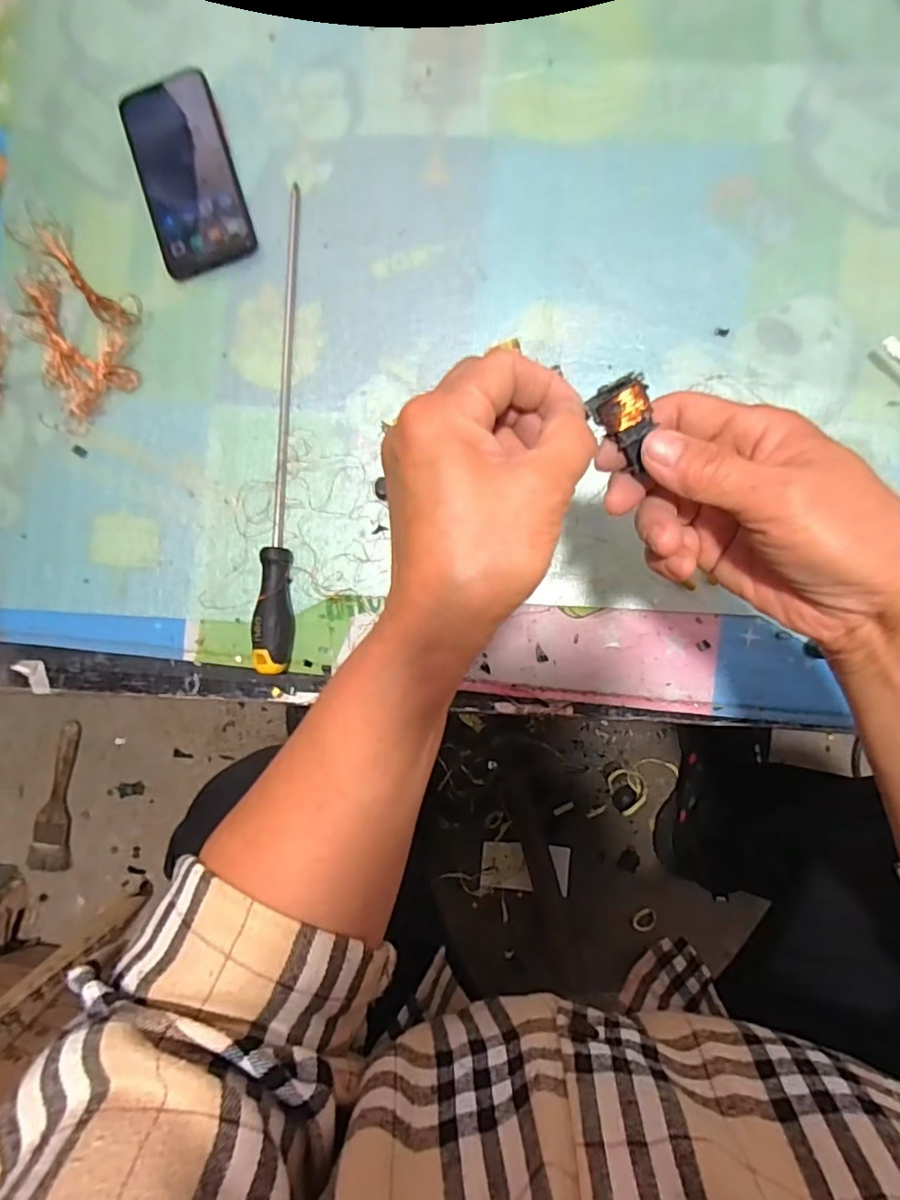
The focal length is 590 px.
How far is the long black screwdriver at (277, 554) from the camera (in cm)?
45.8
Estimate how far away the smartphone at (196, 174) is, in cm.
48.3
